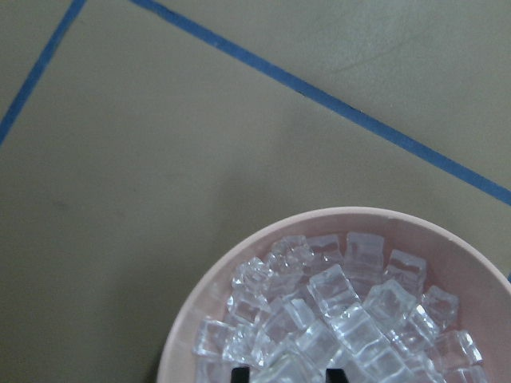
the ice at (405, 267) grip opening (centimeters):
2.5
